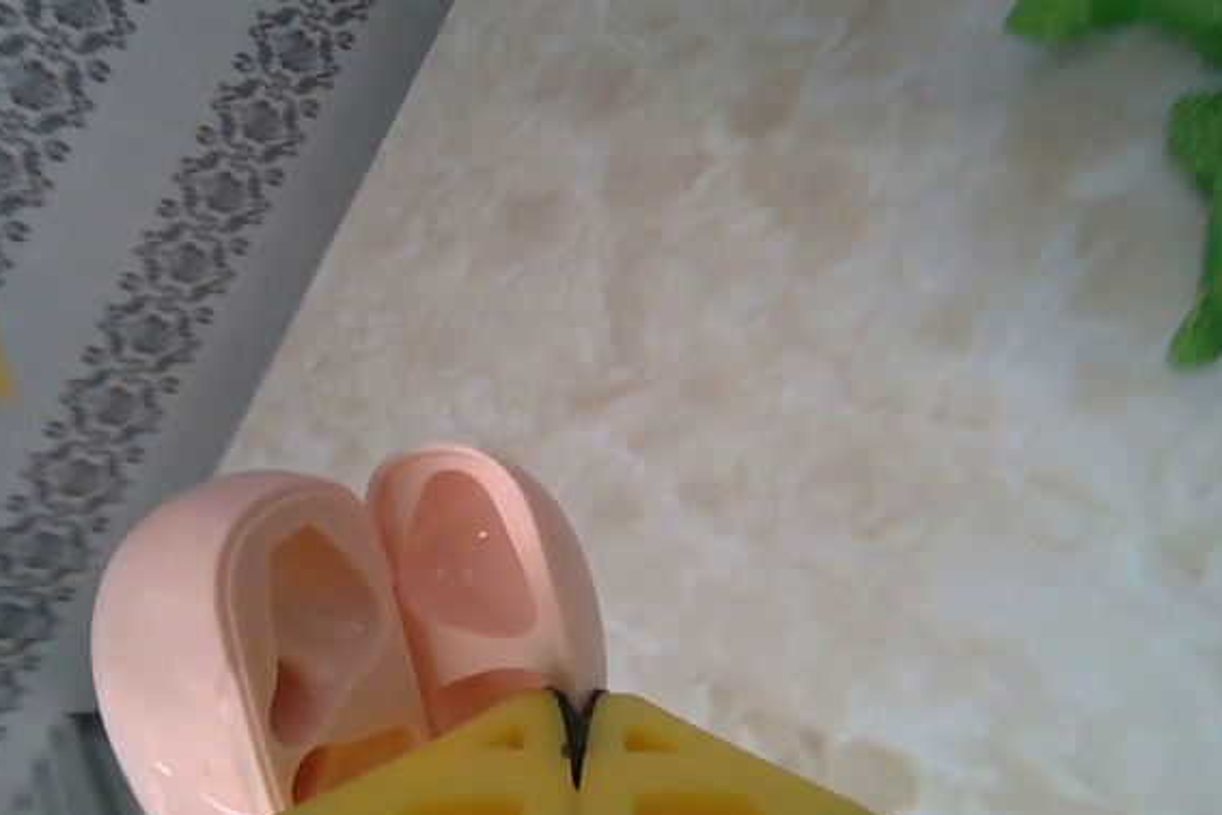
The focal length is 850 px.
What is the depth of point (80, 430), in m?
0.618
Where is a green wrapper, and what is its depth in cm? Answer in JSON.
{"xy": [1218, 123], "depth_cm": 23.9}
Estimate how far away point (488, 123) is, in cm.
53.9
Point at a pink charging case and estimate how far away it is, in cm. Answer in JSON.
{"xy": [296, 630], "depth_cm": 9.0}
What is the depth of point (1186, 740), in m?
0.204
